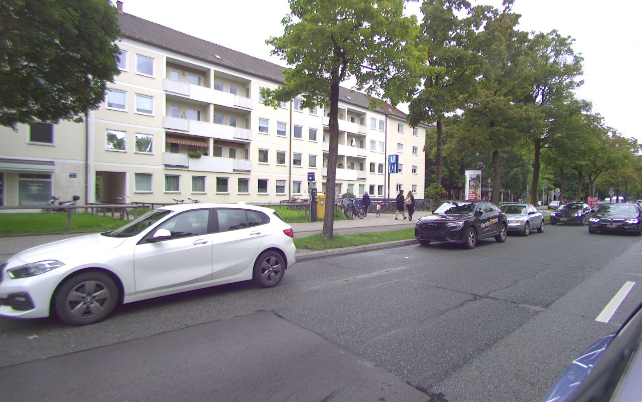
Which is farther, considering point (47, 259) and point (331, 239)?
point (331, 239)

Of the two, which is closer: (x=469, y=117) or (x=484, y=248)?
(x=484, y=248)

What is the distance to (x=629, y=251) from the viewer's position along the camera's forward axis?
32.1 ft

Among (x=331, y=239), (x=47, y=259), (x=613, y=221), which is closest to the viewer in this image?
(x=47, y=259)

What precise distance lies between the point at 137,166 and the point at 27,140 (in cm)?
648

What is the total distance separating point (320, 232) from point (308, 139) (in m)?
27.2

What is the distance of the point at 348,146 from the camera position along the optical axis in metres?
41.4

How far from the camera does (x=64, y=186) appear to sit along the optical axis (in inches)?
887

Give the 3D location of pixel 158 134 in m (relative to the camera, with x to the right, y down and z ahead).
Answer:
(-12.64, -4.84, 26.48)

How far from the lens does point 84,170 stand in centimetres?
2322

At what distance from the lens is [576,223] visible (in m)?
21.9

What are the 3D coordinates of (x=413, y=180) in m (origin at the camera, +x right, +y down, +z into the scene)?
(15.17, -2.54, 51.89)

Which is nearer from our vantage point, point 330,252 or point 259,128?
point 330,252

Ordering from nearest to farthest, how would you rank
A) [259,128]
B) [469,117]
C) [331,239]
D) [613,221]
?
[331,239], [613,221], [469,117], [259,128]

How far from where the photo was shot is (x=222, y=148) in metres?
31.6

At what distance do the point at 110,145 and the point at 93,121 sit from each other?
1894 mm

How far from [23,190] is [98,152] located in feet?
15.8

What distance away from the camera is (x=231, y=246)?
531 cm

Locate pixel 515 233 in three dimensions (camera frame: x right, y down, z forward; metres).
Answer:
(8.91, 1.57, 14.85)

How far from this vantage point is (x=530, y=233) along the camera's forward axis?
47.9 feet

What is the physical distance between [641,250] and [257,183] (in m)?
27.8

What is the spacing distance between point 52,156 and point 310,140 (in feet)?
75.7

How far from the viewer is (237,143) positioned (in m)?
32.3
